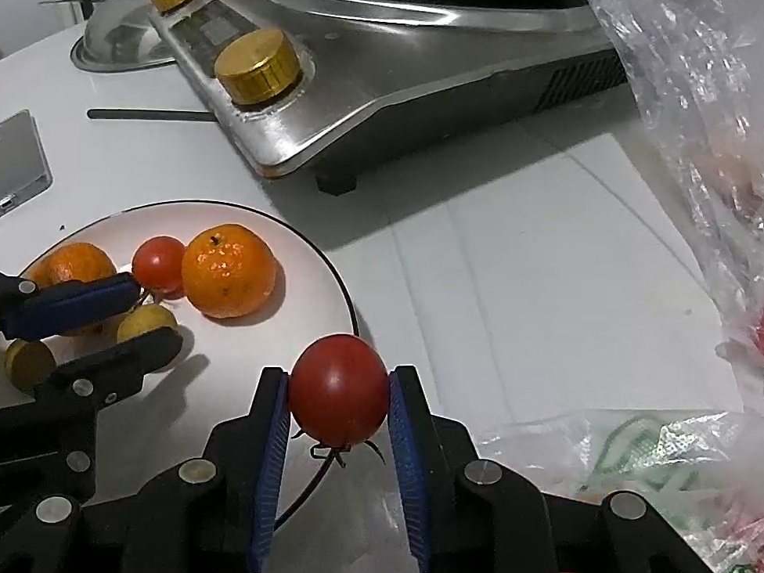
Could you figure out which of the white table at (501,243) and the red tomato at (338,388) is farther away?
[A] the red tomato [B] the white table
[B]
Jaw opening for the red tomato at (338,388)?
0.9 inches
